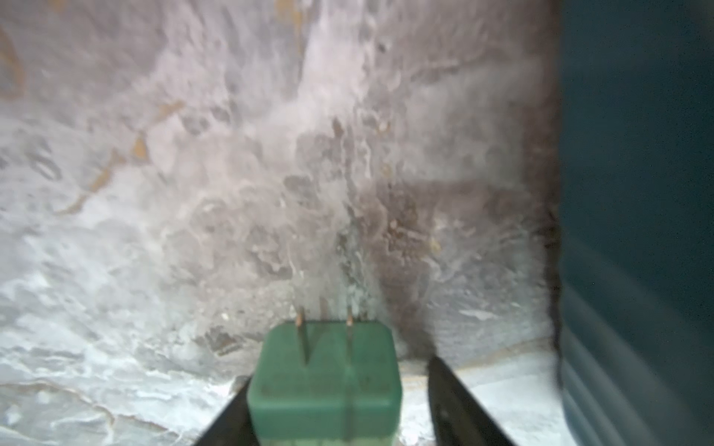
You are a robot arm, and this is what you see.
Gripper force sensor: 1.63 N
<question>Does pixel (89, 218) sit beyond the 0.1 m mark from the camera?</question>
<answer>no</answer>
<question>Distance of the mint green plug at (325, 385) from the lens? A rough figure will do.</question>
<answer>Estimated at 0.07 m.</answer>
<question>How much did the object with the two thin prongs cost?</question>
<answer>I can't tell from the photo</answer>
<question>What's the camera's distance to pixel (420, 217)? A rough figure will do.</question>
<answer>Estimated at 0.07 m.</answer>
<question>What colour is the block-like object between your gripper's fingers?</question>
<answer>Green</answer>
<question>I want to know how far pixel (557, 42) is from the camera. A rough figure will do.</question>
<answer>I'd estimate 0.05 m.</answer>
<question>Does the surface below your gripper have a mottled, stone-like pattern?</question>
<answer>Yes, it does</answer>
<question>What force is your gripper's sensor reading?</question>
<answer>1.63 N</answer>
